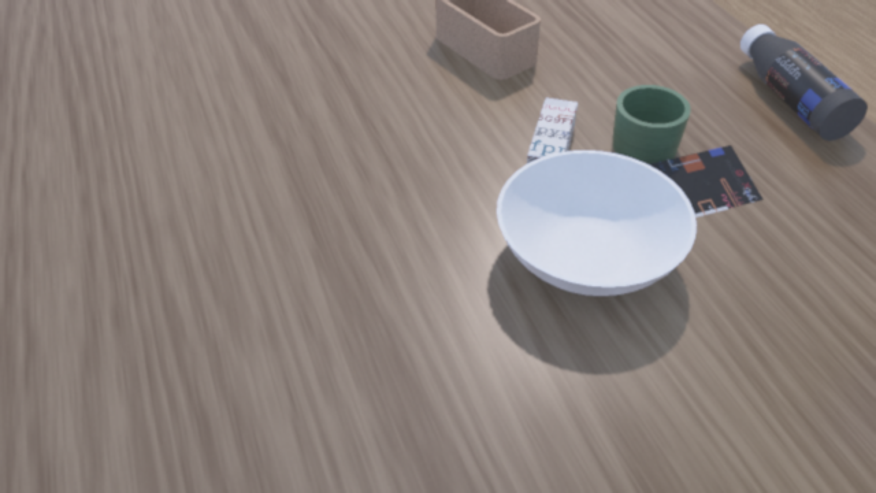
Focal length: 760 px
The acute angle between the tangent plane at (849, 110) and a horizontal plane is 90°.
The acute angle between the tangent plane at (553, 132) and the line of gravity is 90°.
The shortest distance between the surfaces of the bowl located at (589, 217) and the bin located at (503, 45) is 0.17 m.
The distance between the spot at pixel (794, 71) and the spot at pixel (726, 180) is 0.14 m.
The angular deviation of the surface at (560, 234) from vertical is 89°.
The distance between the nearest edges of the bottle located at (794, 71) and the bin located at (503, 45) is 0.19 m.
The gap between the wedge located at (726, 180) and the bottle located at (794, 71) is 0.08 m.
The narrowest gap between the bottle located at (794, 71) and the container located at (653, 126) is 0.11 m.
